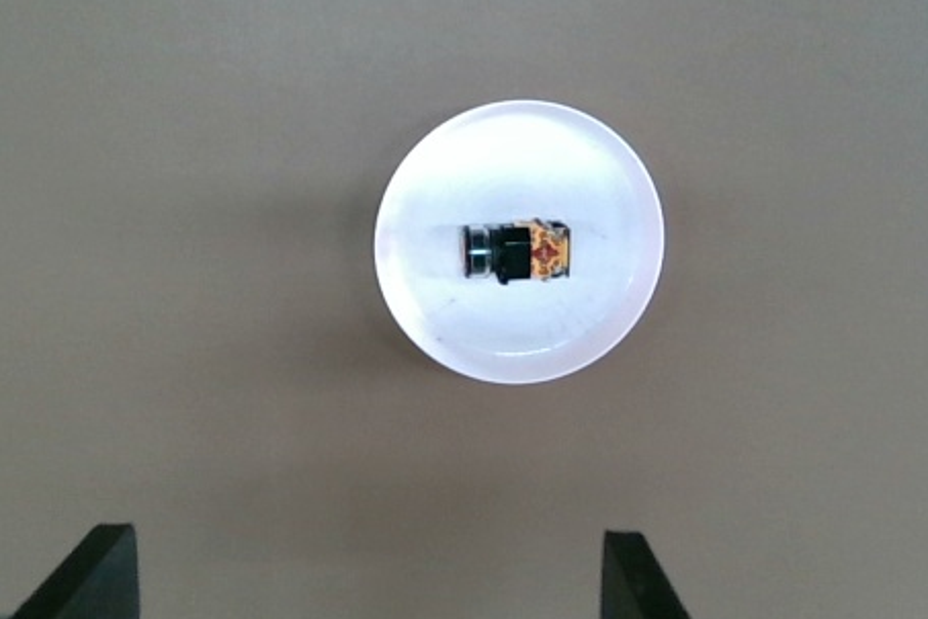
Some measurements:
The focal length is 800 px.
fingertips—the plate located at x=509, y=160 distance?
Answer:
Roughly 37.4 centimetres.
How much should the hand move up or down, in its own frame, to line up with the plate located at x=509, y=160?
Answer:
8.3 centimetres up.
